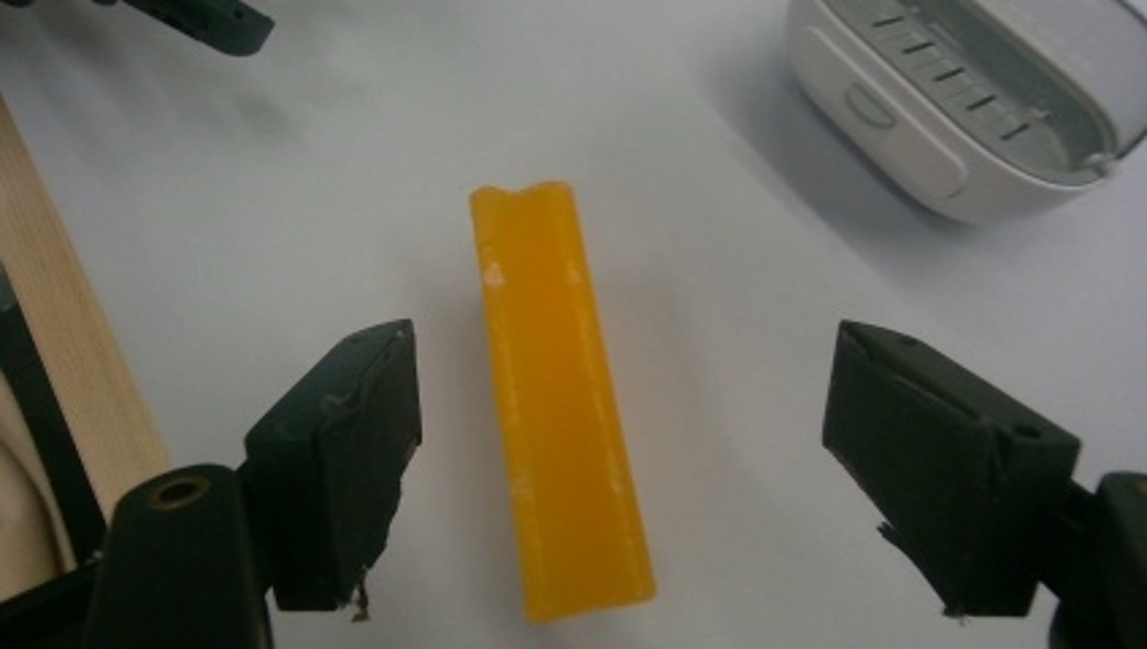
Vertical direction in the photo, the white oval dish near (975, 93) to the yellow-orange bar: down.
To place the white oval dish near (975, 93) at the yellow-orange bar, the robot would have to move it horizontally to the left in the image.
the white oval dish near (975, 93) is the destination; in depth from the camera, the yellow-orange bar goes farther
